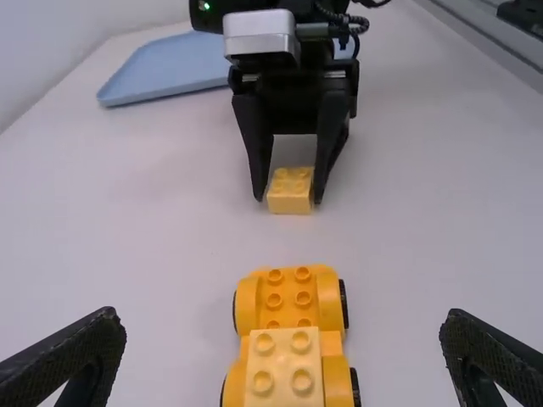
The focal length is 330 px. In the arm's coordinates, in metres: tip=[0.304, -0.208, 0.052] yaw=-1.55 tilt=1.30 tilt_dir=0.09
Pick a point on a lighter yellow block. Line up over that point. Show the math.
Lighter yellow block: at (284, 369)
Spot straight below the gripper: (310, 390)
Error right in the picture: about -0.011 m
Error up in the picture: about 0.009 m
Picture right, in the arm's axes = (cos(yaw), sin(yaw)) = (cos(-1.55), sin(-1.55)) = (0.021, -1.000)
Picture up, in the arm's axes = (-sin(yaw), cos(yaw)) = (1.000, 0.021)
Move = error right * picture right + error up * picture up = -0.011 * (0.021, -1.000) + 0.009 * (1.000, 0.021) = (0.009, 0.011) m
New position = tip + move = (0.304, -0.208) + (0.009, 0.011) = (0.313, -0.197) m
Length of the move = sqrt(0.009^2 + 0.011^2) = 0.014 m
Lined up before moving (within 0.02 m)? 0.014 < 0.02, so yes
